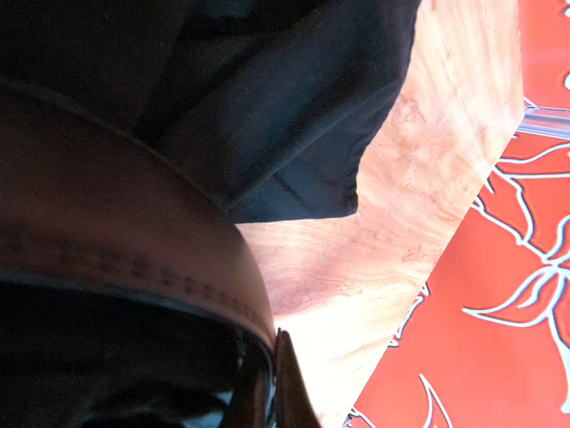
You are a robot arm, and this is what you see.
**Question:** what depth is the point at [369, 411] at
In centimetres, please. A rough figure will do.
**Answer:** 62 centimetres, roughly.

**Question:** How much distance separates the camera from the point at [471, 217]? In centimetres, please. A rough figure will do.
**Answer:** Its depth is about 55 centimetres.

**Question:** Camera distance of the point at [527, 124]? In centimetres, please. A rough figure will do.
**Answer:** 50 centimetres from the camera.

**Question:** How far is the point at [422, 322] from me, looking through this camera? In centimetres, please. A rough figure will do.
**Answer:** About 57 centimetres.

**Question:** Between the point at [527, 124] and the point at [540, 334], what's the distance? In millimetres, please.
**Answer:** approx 359 millimetres

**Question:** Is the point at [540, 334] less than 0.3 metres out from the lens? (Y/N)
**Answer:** N

